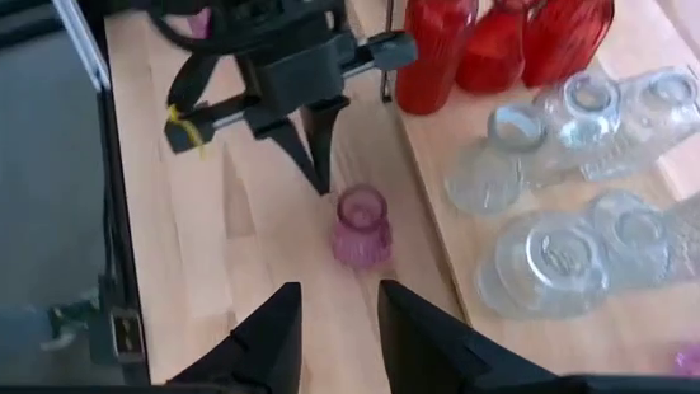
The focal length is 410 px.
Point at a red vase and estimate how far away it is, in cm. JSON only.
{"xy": [565, 31], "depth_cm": 34.4}
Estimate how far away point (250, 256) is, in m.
0.425
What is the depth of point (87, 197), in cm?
145.3
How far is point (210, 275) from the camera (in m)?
0.424
